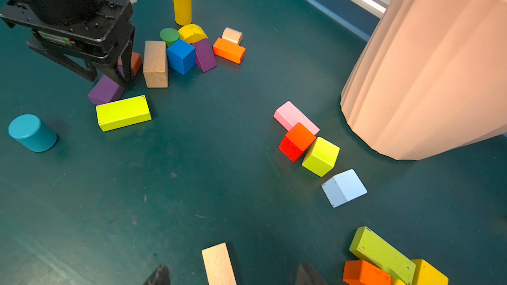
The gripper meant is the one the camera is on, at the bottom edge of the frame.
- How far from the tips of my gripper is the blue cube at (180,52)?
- From the fingertips, the distance to the blue cube at (180,52) comes to 298 mm.
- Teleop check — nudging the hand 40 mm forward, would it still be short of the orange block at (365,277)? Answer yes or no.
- yes
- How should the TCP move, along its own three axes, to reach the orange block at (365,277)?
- Using the gripper's own axes, the move from the fingertips to the orange block at (365,277) is 131 mm to the right, 96 mm down and 71 mm forward.
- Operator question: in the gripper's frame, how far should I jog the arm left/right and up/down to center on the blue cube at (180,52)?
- The in-plane displacement from the gripper axis to the blue cube at (180,52) amounts to 74 mm to the left and 86 mm up.
